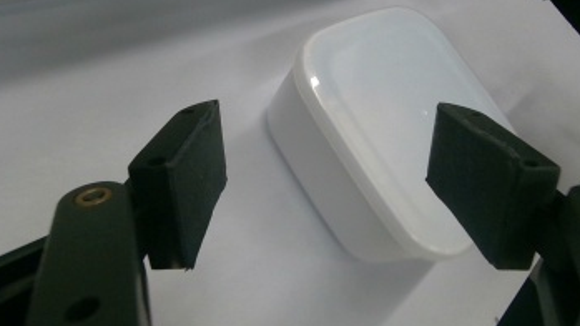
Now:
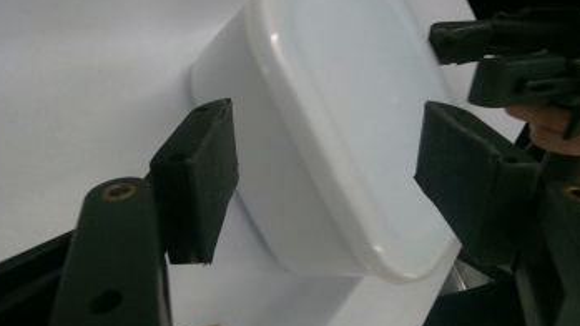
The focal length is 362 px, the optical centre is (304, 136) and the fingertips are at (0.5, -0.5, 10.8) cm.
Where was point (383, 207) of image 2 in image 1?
[416, 201]
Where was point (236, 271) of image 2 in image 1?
[314, 262]
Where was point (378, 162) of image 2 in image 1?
[410, 165]
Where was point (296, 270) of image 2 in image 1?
[364, 258]
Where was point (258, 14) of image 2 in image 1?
[300, 63]
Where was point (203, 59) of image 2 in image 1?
[274, 101]
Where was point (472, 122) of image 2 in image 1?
[489, 125]
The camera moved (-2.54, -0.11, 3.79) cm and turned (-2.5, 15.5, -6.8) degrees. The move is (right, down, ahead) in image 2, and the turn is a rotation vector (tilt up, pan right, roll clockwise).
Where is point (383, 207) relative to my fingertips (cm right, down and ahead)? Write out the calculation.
Match in image 1: (416, 201)
Lens distortion: small
With the camera's turn undone = (416, 201) rotated by (2.5, -15.5, 6.8) degrees = (307, 189)
Disparity in x = 307 - 383 = -76 px
Pixels from centre = 307 - 304 = 3 px
Depth = (focal length × move right - pixels from centre × move ahead) / disparity = (362 × (-2.54) - 3 × 3.79) / (-76) = (-919.48 - 11.37) / (-76) = -930.85 / (-76) = 12.2 cm
Right of the camera = (x - centre x) × depth / focal length = (383 - 304) × 12.2 / 362 = 2.7 cm
Down from the camera = (y - centre y) × depth / focal length = (207 - 136) × 12.2 / 362 = 2.4 cm
From the fingertips = (right, down, depth) - fingertips = (2.7, 2.4, 12.2) - (0.5, -0.5, 10.8) = (2.2, 2.9, 1.4) cm
Would closing now pinch that exact spot? no
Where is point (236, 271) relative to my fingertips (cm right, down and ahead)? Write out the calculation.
Match in image 1: (314, 262)
Lens distortion: small
With the camera's turn undone = (314, 262) rotated by (2.5, -15.5, 6.8) degrees = (200, 243)
Disparity in x = 200 - 236 = -36 px
Pixels from centre = 200 - 304 = -104 px
Depth = (focal length × move right - pixels from centre × move ahead) / disparity = (362 × (-2.54) - (-104) × 3.79) / (-36) = (-919.48 - (-394.16)) / (-36) = -525.32 / (-36) = 14.6 cm
Right of the camera = (x - centre x) × depth / focal length = (236 - 304) × 14.6 / 362 = -2.7 cm
Down from the camera = (y - centre y) × depth / focal length = (271 - 136) × 14.6 / 362 = 5.4 cm
From the fingertips = (right, down, depth) - fingertips = (-2.7, 5.4, 14.6) - (0.5, -0.5, 10.8) = (-3.2, 5.9, 3.8) cm
Would closing now pinch that exact spot? no
